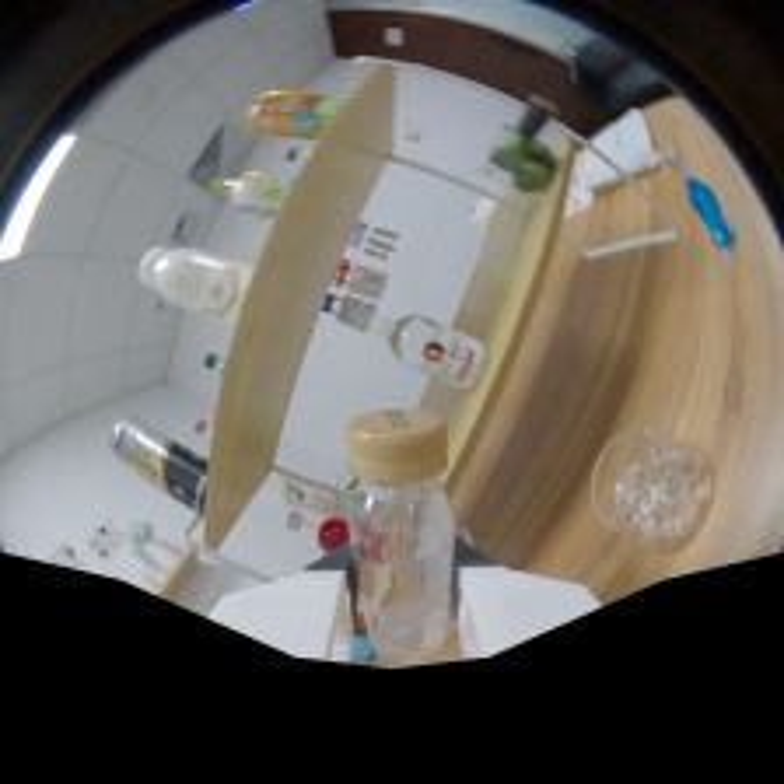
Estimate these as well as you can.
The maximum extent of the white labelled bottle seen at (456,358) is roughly 84 mm.
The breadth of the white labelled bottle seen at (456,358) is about 37 mm.
